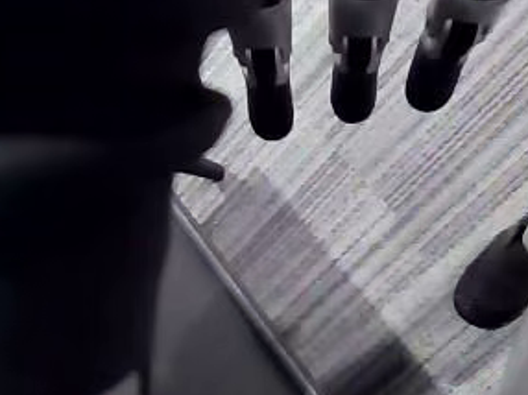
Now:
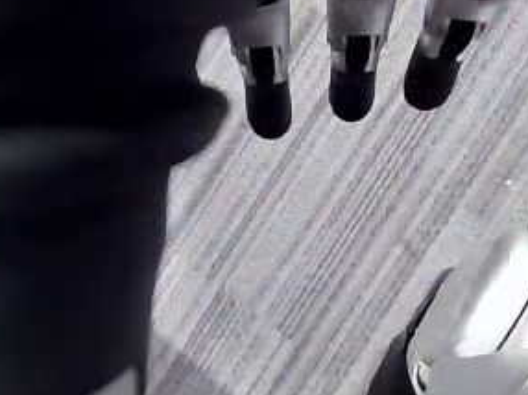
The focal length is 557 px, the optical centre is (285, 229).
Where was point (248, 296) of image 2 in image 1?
[362, 163]
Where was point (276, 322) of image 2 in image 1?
[384, 192]
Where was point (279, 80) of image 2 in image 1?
on the gripper
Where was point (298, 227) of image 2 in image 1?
hidden
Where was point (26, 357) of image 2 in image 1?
on the gripper
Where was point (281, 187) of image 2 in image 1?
hidden
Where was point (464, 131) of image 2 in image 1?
out of view
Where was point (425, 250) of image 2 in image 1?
out of view
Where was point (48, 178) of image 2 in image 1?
on the gripper
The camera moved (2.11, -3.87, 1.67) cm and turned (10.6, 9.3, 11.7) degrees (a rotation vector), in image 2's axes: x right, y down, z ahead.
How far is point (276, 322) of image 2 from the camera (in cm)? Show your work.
Same point in image 1: (384, 192)
Lens distortion: small
With the camera's turn undone = (384, 192) rotated by (-10.6, -9.3, -11.7) degrees = (294, 285)
Shift in y = 285 - 322 = -37 px
Pixels from centre = 285 - 229 = 56 px
Depth = (focal length * move down - pixels from centre * move ahead) / shift = (557 * (-3.87) - 56 * 1.67) / (-37) = (-2155.59 - 93.52) / (-37) = -2249.11 / (-37) = 60.8 cm
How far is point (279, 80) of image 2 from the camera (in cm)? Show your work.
Same point in image 1: it moves with the camera, so can't triangulate
Depth by eye ≈ 16.6 cm
